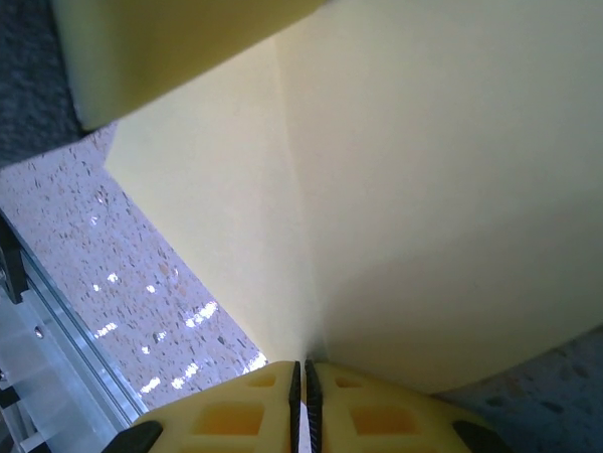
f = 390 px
**Question:** between the spot at (203, 187) and the pale yellow block at (168, 39) which is further from camera
**Answer:** the spot at (203, 187)

**Question:** I want the one farther from the camera, the spot at (533, 60) or the spot at (271, 155).
**Answer:** the spot at (271, 155)

**Question:** What's the spatial distance between the sheet at (449, 180) and the pale yellow block at (168, 39)? Roughly is fine.
**Answer:** 4 cm

**Question:** Give me the depth of the sheet at (449, 180). Roughly is fine.
**Answer:** 6 cm

**Question:** What depth does the camera see the spot at (468, 138) at? Roughly is fine.
**Answer:** 5 cm

